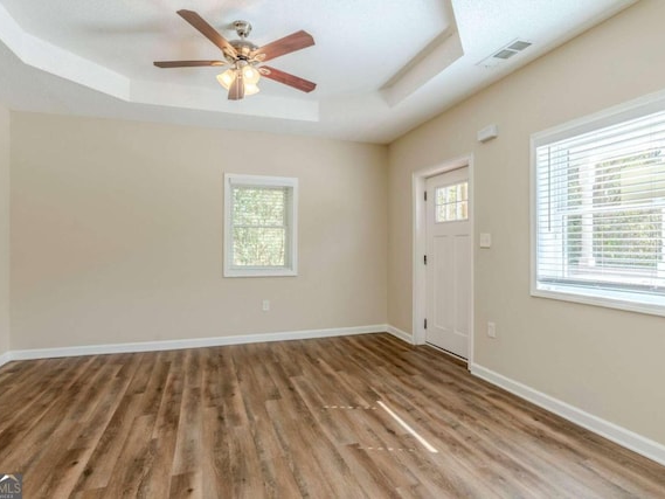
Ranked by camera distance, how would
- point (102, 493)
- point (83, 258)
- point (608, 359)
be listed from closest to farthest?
point (102, 493) < point (608, 359) < point (83, 258)

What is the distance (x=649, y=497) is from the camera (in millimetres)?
1708

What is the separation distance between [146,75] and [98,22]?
31.7 inches

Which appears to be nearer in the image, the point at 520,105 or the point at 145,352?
the point at 520,105

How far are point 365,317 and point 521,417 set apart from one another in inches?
100.0

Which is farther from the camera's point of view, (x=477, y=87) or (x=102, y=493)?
(x=477, y=87)

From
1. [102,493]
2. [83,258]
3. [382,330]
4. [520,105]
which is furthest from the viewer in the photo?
[382,330]

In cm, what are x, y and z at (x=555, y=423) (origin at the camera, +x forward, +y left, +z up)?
(241, -150, -117)

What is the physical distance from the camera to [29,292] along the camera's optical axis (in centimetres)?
357

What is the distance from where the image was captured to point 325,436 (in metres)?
2.20

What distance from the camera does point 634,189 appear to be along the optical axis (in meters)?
2.13

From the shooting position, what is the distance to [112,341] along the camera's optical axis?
12.5 feet

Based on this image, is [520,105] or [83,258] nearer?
[520,105]

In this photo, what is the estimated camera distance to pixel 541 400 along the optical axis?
2.65 m

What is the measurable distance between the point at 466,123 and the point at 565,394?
8.02 ft

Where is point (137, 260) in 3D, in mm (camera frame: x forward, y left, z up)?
(3886, 2209, -119)

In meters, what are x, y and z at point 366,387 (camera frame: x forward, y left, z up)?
(2.98, -0.28, -1.17)

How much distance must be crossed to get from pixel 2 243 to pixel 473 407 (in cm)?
458

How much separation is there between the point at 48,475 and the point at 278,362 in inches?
80.1

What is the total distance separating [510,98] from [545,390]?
232 centimetres

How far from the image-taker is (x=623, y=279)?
2.20m

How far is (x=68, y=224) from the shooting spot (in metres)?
3.67

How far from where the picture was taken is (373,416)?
2468 mm
